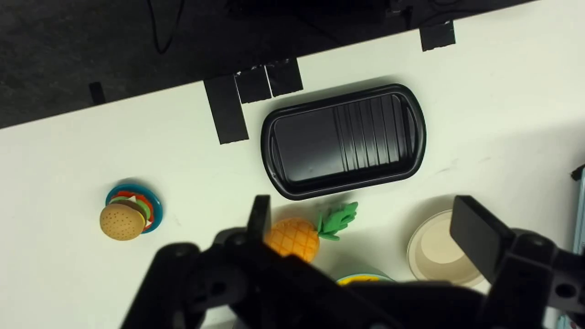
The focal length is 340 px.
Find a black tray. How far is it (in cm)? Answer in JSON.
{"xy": [308, 141], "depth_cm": 55.1}
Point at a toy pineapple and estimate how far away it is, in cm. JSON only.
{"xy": [294, 238], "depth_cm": 53.4}
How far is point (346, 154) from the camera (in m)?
0.556
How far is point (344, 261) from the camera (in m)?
0.621
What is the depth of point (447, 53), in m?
0.514
